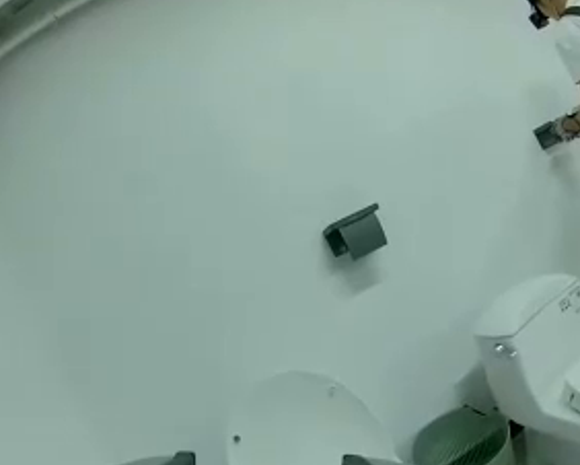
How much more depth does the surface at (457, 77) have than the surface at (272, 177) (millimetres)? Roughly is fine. 195 mm
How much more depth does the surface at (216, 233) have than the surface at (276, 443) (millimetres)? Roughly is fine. 426 mm
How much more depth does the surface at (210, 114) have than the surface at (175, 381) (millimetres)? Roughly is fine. 211 mm
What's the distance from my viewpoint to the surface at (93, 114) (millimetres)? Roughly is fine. 1089 mm
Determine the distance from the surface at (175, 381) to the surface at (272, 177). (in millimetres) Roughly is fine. 777 mm
